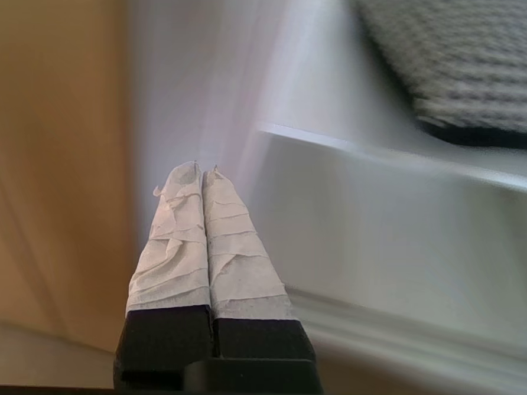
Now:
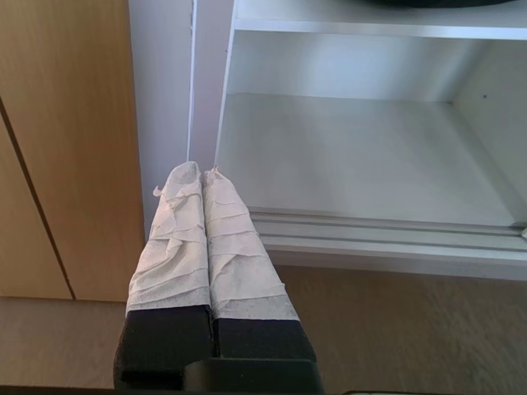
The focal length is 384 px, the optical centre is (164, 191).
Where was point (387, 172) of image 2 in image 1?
[412, 261]
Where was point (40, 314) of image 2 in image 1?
[31, 346]
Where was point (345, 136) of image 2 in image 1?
[377, 209]
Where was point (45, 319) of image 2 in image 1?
[34, 352]
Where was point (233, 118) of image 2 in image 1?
[262, 167]
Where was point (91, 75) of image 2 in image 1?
[91, 211]
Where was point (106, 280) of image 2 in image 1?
[96, 335]
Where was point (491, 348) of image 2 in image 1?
out of view
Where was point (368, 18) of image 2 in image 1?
[417, 147]
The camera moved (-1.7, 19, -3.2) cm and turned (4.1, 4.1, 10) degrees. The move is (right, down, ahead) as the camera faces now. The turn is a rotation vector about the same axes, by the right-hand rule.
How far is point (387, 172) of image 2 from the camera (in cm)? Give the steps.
In image 1: (412, 261)
Lens distortion: small
Corrected for the turn = (412, 261) rotated by (-4.1, -4.1, -10) degrees = (388, 245)
Disparity in y = 245 − 172 = 73 px
Pixels from centre = 245 − 191 = 54 px
Depth = (focal length × move down − pixels from centre × move ahead) / disparity = (384 × 19 − 54 × (-3.2)) / 73 = (7296 − (-172.8)) / 73 = 7468.8 / 73 = 102.3 cm
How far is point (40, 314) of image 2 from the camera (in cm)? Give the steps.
In image 1: (31, 346)
Lens distortion: small
Corrected for the turn = (31, 346) rotated by (-4.1, -4.1, -10) degrees = (28, 408)
Disparity in y = 408 − 314 = 94 px
Pixels from centre = 408 − 191 = 217 px
Depth = (focal length × move down − pixels from centre × move ahead) / disparity = (384 × 19 − 217 × (-3.2)) / 94 = (7296 − (-694.4)) / 94 = 7990.4 / 94 = 85.0 cm
